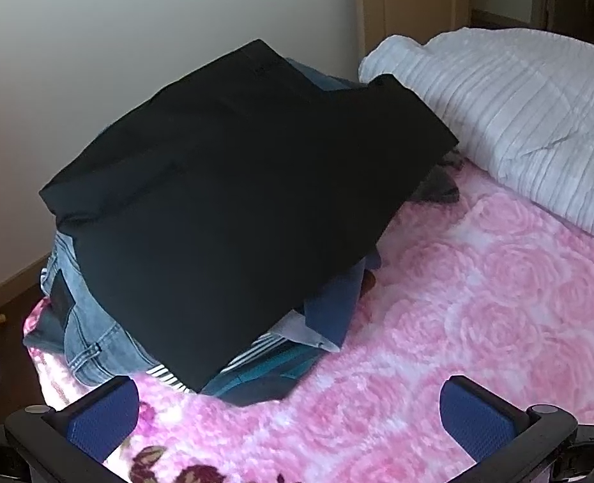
Operator: How far does the camera sit from the broad black garment at (235, 213) in cm? A rough figure will do.
Robot: Roughly 49 cm
Operator: Length of the straight line joining the broad black garment at (235, 213) and the spot at (437, 236) in cm? A rough figure will do.
Robot: Roughly 40 cm
Operator: Which sits in front relative to the camera, the spot at (22, 253) or the spot at (321, 385)?
Robot: The spot at (321, 385)
Operator: How far away from the viewer does the spot at (365, 31) sit in cm? A rough figure will do.
Robot: Roughly 190 cm
Operator: Determine whether the spot at (437, 236) or the spot at (345, 413) is closer to the camera.
Robot: The spot at (345, 413)
